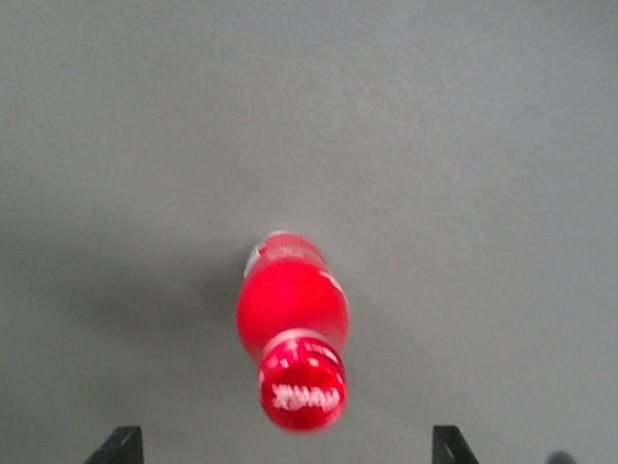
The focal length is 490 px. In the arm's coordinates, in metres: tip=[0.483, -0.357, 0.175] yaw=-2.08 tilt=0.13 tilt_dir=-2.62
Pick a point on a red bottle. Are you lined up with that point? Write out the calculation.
Red bottle: at (291, 309)
Where the gripper would land: (279, 411)
Error right in the image: about 0.007 m
Error up in the image: about 0.026 m
Image right, in the arm's axes = (cos(yaw), sin(yaw)) = (cos(-2.08), sin(-2.08)) = (-0.487, -0.873)
Image up, in the arm's axes = (-sin(yaw), cos(yaw)) = (0.873, -0.487)
Move = error right * image right + error up * image up = 0.007 * (-0.487, -0.873) + 0.026 * (0.873, -0.487) = (0.019, -0.019) m
Goal = tip + move = (0.483, -0.357) + (0.019, -0.019) = (0.502, -0.376) m
Distance to move = sqrt(0.019^2 + (-0.019)^2) = 0.027 m
Lined up (within 0.02 m)? 0.027 >= 0.02, so no
